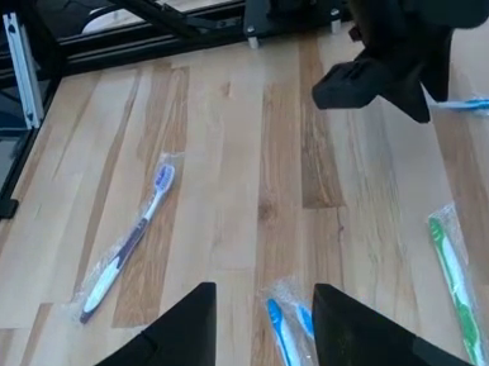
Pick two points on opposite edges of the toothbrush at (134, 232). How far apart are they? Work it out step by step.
True span ≈ 18.4 cm
Endpoints: (83, 324), (171, 166)
Span in the image = √((171 - 83)² + (324 - 166)²) = 181 px
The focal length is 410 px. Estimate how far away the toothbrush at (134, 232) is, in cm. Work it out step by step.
Distance = focal length × true span / span in the image = 410 × 18.4 / 181 = 41.7 cm
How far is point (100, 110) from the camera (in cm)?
56.6
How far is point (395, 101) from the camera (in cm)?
36.1
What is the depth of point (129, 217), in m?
0.447
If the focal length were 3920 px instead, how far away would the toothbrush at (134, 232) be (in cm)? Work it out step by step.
Distance = focal length × true span / span in the image = 3920 × 18.4 / 181 = 398.5 cm
